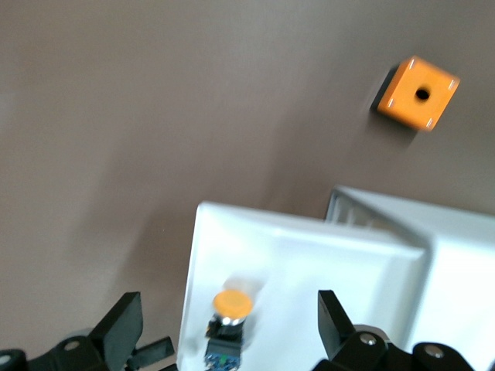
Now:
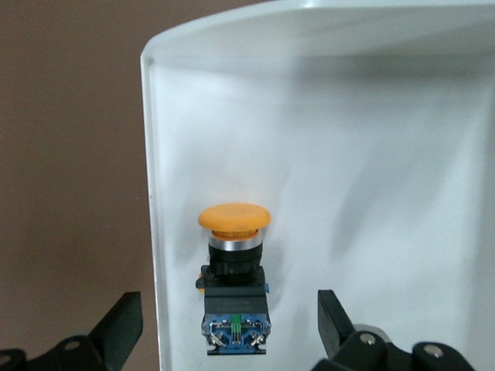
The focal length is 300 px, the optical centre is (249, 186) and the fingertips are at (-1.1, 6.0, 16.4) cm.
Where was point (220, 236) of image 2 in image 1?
[223, 314]
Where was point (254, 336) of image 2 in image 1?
[231, 367]
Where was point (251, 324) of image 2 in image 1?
[231, 361]
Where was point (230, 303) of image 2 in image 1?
[221, 349]
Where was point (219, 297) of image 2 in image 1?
[216, 345]
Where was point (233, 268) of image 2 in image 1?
[226, 332]
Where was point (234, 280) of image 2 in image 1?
[225, 337]
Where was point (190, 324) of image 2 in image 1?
[196, 347]
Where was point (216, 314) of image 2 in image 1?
[213, 353]
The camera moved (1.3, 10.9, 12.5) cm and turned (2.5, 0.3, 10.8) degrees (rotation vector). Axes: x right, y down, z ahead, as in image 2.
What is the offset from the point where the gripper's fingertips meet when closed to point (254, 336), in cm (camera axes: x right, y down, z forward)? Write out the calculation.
In image 1: (231, 367)
Lens distortion: small
Without the rotation = (231, 367) rotated by (-2.5, -0.3, -10.8) degrees = (265, 386)
Shift in y = 386 - 336 = 50 px
Pixels from centre = 386 - 186 = 200 px
Depth = (focal length · move down - pixels from centre · move ahead) / shift = (300 · 10.9 - 200 · 12.5) / 50 = (3270 - 2500) / 50 = 770 / 50 = 15.4 cm
Right of the camera = (x - centre x) · depth / focal length = (254 - 249) · 15.4 / 300 = 0.3 cm
Down from the camera = (y - centre y) · depth / focal length = (336 - 186) · 15.4 / 300 = 7.7 cm
Offset = (right, down, depth) - fingertips = (0.3, 7.7, 15.4) - (-1.1, 6.0, 16.4) = (1.4, 1.7, -1.0) cm
Between the fingers? maybe
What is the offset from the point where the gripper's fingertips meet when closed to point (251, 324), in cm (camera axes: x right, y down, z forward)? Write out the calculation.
In image 1: (231, 361)
Lens distortion: small
Without the rotation = (231, 361) rotated by (-2.5, -0.3, -10.8) degrees = (264, 379)
Shift in y = 379 - 324 = 55 px
Pixels from centre = 379 - 186 = 193 px
Depth = (focal length · move down - pixels from centre · move ahead) / shift = (300 · 10.9 - 193 · 12.5) / 55 = (3270 - 2412.5) / 55 = 857.5 / 55 = 15.6 cm
Right of the camera = (x - centre x) · depth / focal length = (251 - 249) · 15.6 / 300 = 0.1 cm
Down from the camera = (y - centre y) · depth / focal length = (324 - 186) · 15.6 / 300 = 7.2 cm
Offset = (right, down, depth) - fingertips = (0.1, 7.2, 15.6) - (-1.1, 6.0, 16.4) = (1.2, 1.2, -0.8) cm
Between the fingers? maybe
